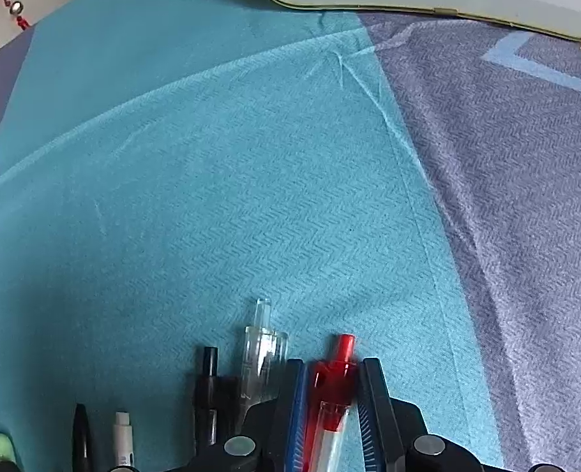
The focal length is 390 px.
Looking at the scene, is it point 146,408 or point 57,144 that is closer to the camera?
point 146,408

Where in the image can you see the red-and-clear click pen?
[328, 427]

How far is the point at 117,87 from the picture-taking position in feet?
0.655

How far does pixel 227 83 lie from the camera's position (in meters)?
0.179

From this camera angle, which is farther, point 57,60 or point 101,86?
point 57,60

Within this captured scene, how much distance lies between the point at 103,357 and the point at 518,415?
161 millimetres

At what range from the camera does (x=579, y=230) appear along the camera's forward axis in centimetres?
12.2

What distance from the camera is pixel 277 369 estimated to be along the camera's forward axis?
5.11 inches

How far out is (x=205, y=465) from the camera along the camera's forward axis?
2.72 inches

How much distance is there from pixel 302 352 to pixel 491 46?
6.44 inches

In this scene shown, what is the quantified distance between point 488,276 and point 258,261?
83 millimetres

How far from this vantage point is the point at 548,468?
0.191 feet

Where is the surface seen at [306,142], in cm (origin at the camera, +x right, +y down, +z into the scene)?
(0.6, -3.8, 15.8)

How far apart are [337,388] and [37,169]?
0.660ft

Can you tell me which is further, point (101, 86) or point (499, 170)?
point (101, 86)

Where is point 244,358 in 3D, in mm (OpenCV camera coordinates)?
(-17, 42, 131)

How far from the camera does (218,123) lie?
17.2cm

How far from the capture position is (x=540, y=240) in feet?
0.407
